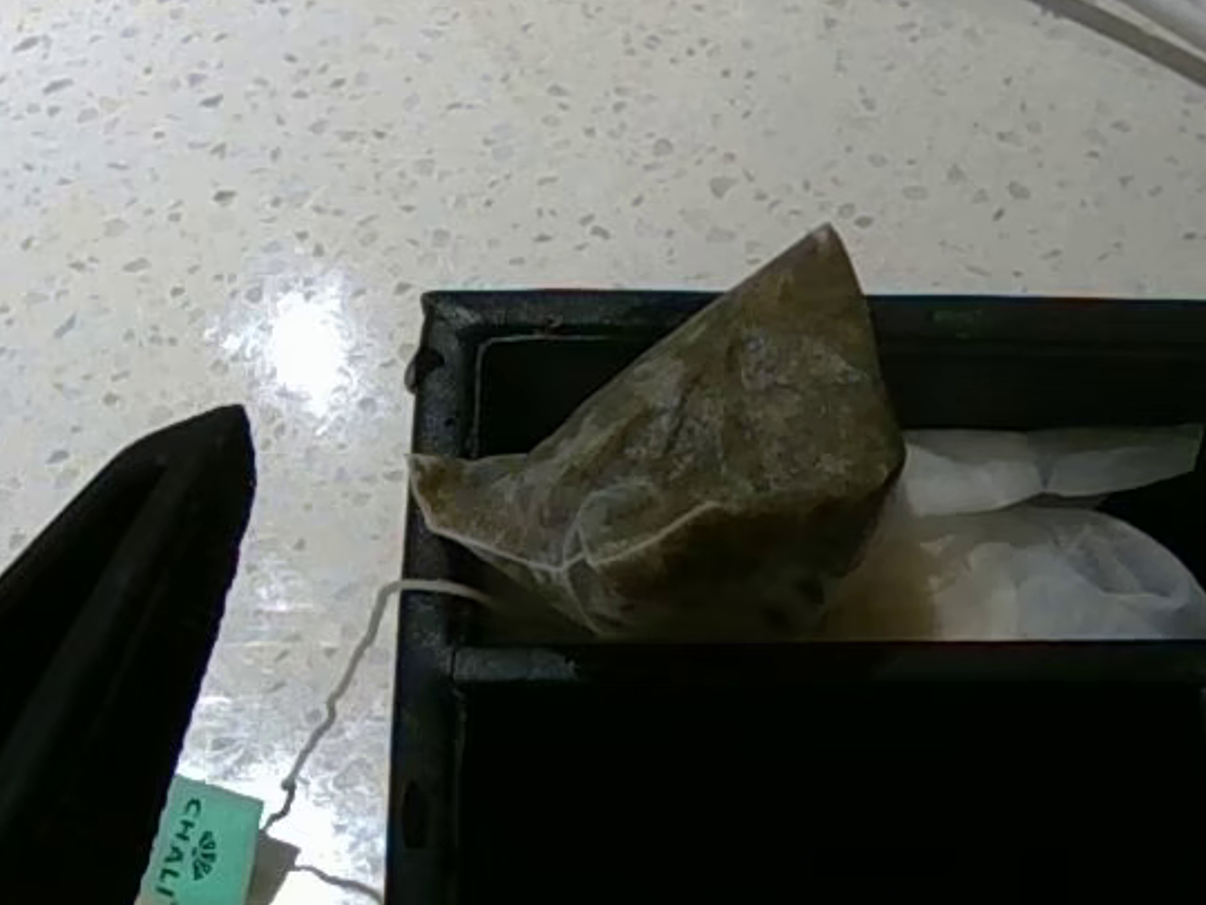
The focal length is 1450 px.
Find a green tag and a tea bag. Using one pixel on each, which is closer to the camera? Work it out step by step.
Green tag: pixel (197, 872), depth ≈ 20.8 cm
Tea bag: pixel (675, 521), depth ≈ 12.8 cm
Depths: 12.8 < 20.8
Closer: tea bag
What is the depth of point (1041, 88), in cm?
29.6
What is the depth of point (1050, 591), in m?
0.157
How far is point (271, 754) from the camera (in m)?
0.219
